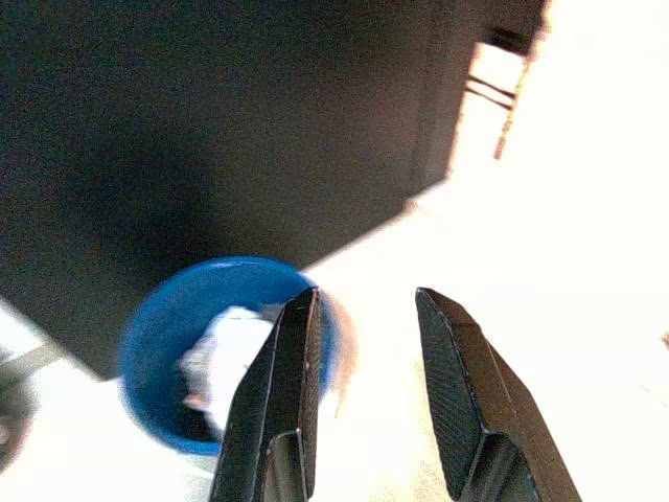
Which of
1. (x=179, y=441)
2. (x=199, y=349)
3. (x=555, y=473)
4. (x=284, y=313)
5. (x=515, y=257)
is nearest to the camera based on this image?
(x=555, y=473)

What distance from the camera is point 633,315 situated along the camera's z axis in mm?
933

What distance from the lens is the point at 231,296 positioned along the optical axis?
753 mm

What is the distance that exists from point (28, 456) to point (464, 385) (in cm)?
97.1

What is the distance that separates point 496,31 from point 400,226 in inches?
19.80

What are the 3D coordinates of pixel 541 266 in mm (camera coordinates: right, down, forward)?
(497, 52, 1016)

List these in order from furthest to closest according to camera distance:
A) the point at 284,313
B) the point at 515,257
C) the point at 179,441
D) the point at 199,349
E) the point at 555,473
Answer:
the point at 515,257
the point at 199,349
the point at 179,441
the point at 284,313
the point at 555,473

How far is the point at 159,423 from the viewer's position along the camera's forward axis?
0.56m

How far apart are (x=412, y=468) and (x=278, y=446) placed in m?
0.78

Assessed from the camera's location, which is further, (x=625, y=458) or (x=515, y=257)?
(x=515, y=257)

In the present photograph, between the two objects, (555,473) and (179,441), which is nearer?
(555,473)

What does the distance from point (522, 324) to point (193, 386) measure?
0.68 m

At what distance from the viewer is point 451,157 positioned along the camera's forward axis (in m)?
1.12

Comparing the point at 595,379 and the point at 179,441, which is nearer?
the point at 179,441

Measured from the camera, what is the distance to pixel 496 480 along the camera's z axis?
70 mm

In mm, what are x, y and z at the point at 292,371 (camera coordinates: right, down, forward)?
(-8, 23, 77)

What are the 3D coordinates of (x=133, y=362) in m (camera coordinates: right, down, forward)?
(-0.276, 0.161, 0.579)

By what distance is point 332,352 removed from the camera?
1.907ft

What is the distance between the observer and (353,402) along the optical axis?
0.82 m

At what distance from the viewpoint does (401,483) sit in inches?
28.75

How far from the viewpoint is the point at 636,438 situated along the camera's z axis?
2.561ft

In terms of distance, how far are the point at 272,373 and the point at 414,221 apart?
106.7 cm

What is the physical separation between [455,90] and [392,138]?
0.19 m
